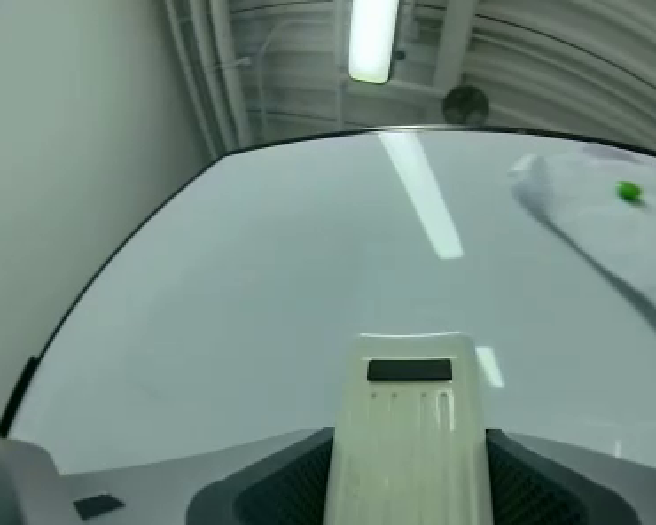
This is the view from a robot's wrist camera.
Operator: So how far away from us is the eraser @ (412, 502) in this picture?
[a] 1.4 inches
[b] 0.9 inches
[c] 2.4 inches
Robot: c
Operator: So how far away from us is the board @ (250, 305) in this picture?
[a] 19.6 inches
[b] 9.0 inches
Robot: b
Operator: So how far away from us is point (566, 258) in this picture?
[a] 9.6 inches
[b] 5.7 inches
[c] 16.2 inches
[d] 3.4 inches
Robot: b
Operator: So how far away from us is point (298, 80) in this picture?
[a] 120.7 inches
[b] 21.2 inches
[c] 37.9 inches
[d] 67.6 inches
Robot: d
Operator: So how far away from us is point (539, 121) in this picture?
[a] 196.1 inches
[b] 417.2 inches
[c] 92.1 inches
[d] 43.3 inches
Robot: d
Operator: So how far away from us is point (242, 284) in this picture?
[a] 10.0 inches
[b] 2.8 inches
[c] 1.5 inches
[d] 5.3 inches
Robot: a
